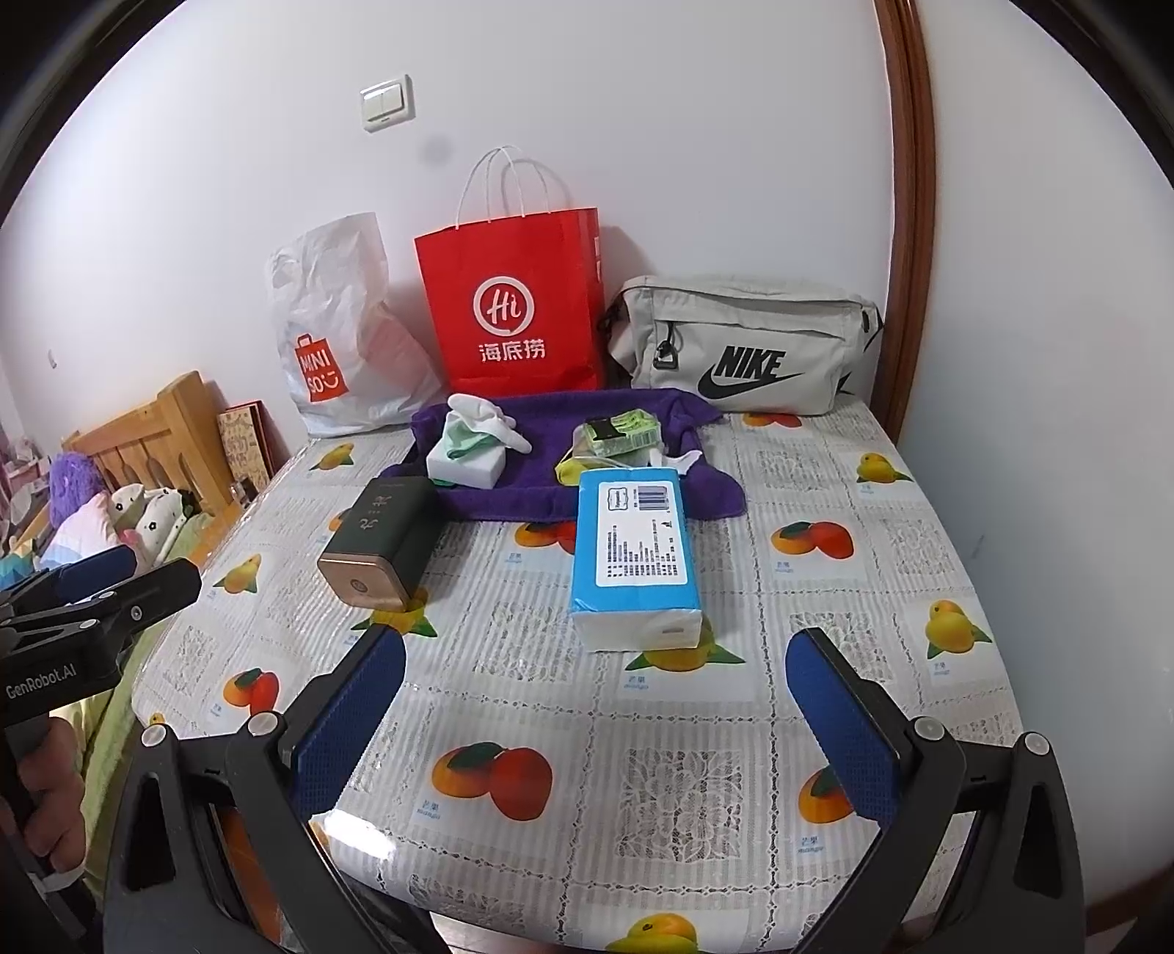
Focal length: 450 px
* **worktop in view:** True
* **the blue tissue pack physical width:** 8.7 cm
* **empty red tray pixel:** Not in the image
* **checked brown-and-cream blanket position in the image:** Not in the image
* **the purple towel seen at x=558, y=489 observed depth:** 42.9 cm
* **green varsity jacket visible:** False
